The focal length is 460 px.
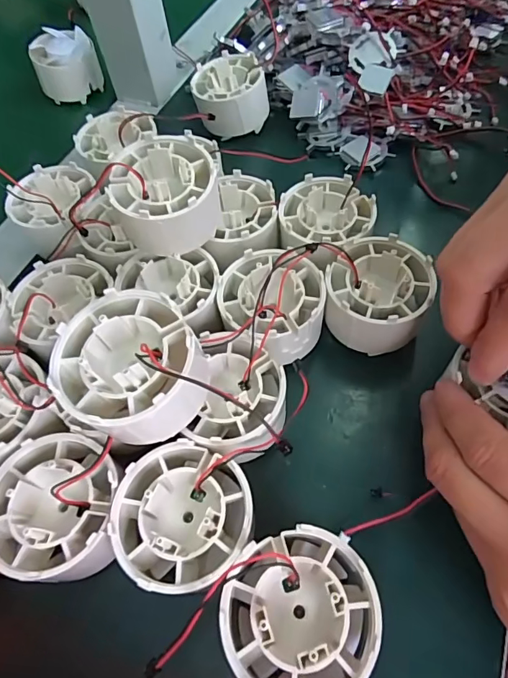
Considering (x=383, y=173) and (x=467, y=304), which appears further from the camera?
(x=383, y=173)

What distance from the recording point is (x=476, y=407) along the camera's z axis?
0.165 meters

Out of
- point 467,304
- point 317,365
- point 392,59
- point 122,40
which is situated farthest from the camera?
point 122,40

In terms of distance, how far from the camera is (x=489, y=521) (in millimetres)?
148

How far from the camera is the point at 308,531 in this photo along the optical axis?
0.166 metres

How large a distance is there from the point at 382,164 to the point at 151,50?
198 mm

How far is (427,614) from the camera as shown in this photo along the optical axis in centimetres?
17.8

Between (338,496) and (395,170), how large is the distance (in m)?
0.224

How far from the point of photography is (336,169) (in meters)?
0.317

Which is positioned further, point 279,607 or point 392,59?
point 392,59

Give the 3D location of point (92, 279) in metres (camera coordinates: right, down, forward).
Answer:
(-0.083, -0.030, 0.234)

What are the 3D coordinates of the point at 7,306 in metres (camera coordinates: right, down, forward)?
(-0.121, -0.016, 0.227)

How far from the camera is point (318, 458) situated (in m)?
0.212

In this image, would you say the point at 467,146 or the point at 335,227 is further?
the point at 467,146

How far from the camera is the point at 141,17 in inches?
12.69

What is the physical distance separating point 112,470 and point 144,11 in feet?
1.047

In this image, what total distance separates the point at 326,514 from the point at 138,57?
0.346 metres

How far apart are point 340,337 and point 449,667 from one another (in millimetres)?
139

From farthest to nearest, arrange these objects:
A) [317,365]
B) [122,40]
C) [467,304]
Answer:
[122,40], [317,365], [467,304]

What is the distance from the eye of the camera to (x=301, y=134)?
0.328 metres

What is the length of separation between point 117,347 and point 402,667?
0.160 metres

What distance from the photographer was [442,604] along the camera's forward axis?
17.9 centimetres

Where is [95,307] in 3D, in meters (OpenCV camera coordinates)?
(-0.060, -0.012, 0.174)
